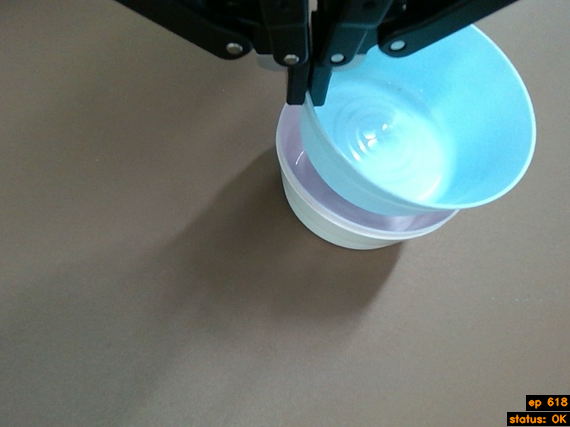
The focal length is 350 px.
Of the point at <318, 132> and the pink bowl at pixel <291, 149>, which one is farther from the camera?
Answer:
pink bowl at pixel <291, 149>
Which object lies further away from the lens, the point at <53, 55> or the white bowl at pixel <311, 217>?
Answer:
point at <53, 55>
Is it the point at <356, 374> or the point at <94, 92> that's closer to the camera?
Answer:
point at <356, 374>
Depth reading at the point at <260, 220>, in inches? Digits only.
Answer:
8.5
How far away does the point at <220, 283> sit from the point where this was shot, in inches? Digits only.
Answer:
7.7
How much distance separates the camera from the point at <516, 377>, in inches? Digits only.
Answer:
7.7
